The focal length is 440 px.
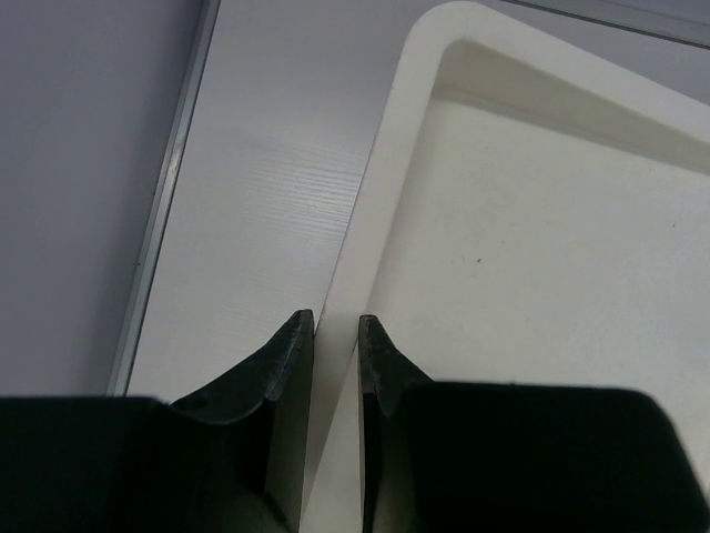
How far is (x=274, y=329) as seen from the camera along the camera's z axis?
419 mm

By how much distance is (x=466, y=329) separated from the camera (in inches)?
6.91

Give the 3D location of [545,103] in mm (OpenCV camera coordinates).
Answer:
(76, -66, 168)

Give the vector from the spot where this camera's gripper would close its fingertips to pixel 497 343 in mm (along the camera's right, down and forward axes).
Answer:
(66, 12, 28)

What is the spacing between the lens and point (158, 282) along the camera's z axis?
16.52 inches

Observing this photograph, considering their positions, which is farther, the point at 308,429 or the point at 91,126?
the point at 91,126

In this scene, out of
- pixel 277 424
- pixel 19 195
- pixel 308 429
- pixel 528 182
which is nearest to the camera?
pixel 277 424

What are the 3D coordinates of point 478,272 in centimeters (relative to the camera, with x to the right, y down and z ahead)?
(5.2, 0.0, 17.6)

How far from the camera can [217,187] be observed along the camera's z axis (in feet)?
1.39

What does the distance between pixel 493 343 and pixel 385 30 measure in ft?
1.23

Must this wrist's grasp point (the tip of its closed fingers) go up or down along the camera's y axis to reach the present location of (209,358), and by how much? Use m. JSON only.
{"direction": "down", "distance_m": 0.065}

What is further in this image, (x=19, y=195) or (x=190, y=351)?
(x=190, y=351)

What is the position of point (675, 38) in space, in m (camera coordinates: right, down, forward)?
(0.334, -0.242, 0.442)

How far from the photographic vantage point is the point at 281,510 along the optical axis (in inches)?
3.30

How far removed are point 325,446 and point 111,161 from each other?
0.33m

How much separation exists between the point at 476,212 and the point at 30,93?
0.28 m

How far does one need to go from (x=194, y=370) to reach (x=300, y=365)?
34.4 cm

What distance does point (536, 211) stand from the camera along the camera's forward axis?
0.18 meters

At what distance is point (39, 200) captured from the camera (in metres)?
0.30

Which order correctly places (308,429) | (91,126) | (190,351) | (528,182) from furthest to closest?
(190,351) > (91,126) > (528,182) > (308,429)

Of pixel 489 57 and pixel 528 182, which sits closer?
pixel 489 57

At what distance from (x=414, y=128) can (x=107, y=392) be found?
0.42 meters

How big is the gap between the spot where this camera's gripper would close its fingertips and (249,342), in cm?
28.9

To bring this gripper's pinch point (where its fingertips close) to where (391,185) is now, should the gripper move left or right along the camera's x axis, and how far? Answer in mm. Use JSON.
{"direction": "right", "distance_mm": 19}

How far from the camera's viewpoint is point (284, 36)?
1.411 ft

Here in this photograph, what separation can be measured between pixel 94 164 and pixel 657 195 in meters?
0.38

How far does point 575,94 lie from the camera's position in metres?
0.16
